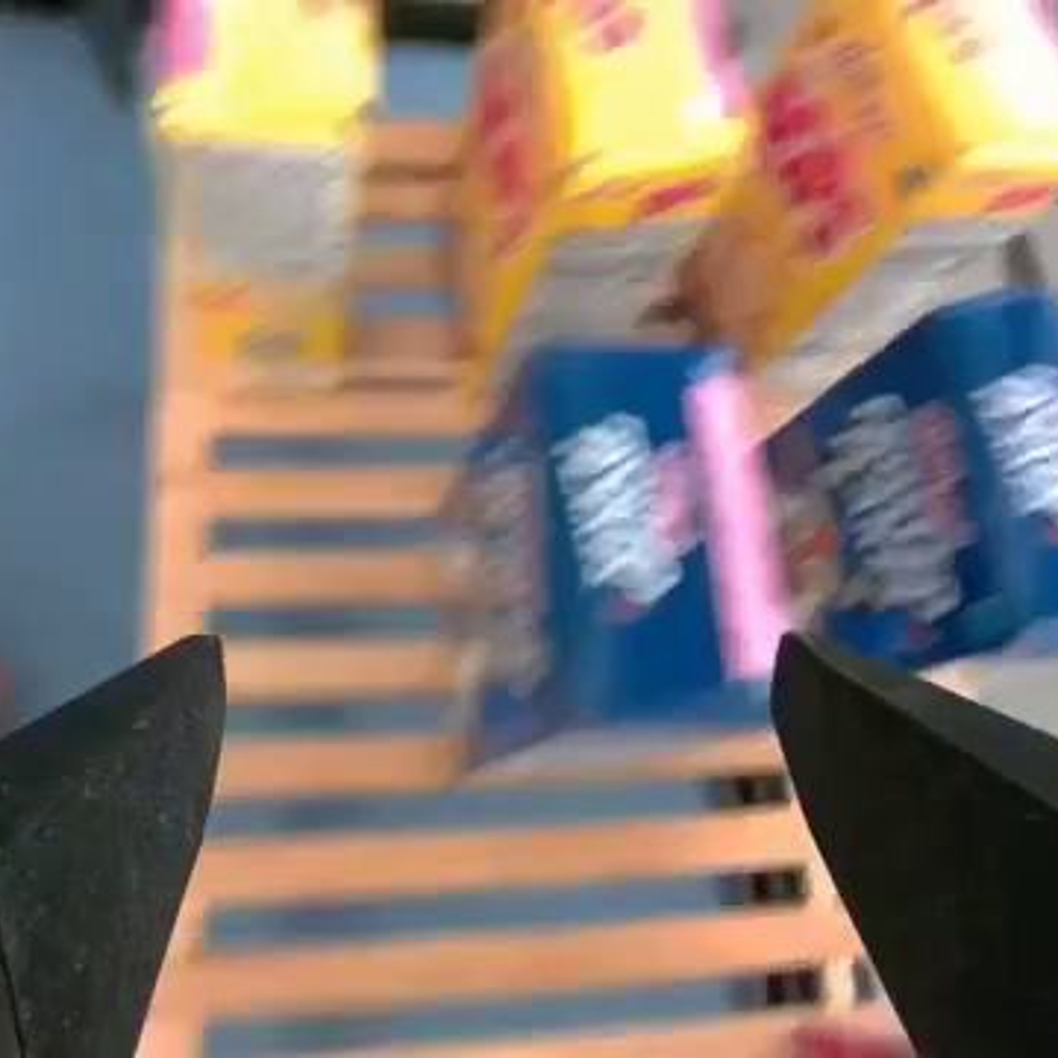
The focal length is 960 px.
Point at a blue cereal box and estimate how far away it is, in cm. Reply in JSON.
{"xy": [977, 518], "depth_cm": 18.8}
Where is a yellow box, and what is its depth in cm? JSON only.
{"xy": [603, 127], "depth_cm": 20.1}
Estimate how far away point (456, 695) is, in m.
0.280
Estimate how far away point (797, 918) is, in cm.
27.2
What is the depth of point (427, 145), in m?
0.343
